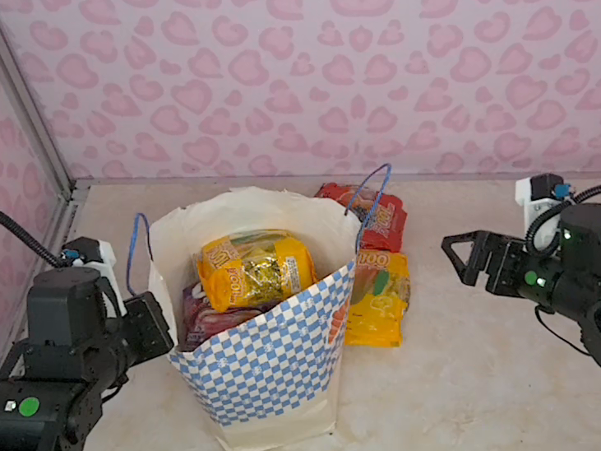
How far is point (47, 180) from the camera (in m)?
1.20
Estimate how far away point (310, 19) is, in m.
1.01
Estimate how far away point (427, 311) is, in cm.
105.0
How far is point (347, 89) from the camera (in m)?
1.11
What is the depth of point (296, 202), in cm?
86.4
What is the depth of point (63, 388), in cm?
49.6
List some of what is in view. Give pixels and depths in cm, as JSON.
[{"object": "purple Fox's candy bag", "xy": [200, 321], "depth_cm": 86.9}]
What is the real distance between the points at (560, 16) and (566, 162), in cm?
33.6
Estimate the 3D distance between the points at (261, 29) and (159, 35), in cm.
17.1
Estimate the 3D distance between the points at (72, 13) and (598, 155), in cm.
100.7
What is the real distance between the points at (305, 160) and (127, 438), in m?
0.61
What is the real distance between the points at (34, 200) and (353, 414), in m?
0.72
